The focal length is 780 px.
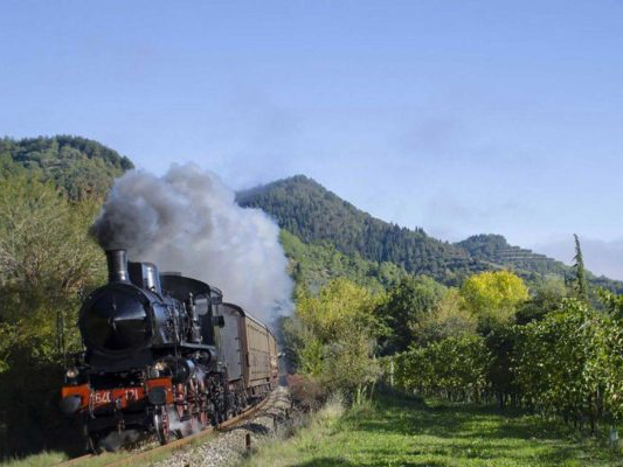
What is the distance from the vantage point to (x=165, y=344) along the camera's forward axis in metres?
19.1

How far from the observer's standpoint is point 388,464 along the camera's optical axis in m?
15.5

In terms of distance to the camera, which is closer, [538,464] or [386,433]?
[538,464]

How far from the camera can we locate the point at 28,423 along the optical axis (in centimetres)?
2552

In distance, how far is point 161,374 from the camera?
1904 centimetres

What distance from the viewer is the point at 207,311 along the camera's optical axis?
23015mm

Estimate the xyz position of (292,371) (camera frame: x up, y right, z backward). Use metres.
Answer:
(-13.38, -1.80, -75.50)

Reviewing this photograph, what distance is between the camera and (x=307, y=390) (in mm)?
38639

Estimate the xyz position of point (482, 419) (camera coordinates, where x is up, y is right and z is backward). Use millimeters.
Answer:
(-7046, 6449, -29374)

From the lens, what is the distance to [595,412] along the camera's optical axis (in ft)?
78.8

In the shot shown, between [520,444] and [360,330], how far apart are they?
24.0m

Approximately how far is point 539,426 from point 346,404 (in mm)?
10199

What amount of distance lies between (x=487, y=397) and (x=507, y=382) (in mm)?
10900

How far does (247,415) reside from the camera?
100 feet

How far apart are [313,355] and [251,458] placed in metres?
30.4

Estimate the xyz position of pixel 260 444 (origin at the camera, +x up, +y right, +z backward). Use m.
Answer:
(-5.47, -1.33, -20.27)

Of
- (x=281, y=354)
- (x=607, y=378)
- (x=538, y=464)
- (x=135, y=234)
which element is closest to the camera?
(x=538, y=464)

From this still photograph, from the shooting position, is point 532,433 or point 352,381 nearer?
point 532,433

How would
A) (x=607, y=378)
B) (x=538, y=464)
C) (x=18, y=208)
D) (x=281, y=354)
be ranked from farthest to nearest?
(x=281, y=354)
(x=18, y=208)
(x=607, y=378)
(x=538, y=464)

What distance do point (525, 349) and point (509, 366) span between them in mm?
6751

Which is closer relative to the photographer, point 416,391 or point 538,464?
point 538,464

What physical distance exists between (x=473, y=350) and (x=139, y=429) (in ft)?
86.5

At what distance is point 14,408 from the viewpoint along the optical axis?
25590 millimetres
